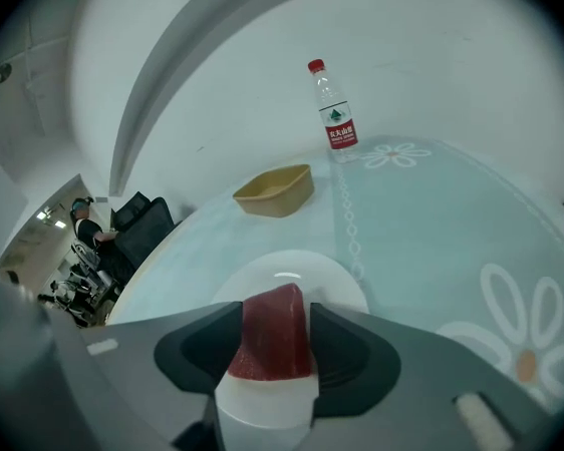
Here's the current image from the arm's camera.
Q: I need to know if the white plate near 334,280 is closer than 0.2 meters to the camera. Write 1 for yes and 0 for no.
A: 1
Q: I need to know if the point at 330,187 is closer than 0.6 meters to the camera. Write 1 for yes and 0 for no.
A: 1
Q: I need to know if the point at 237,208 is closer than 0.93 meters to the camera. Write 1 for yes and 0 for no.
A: 1
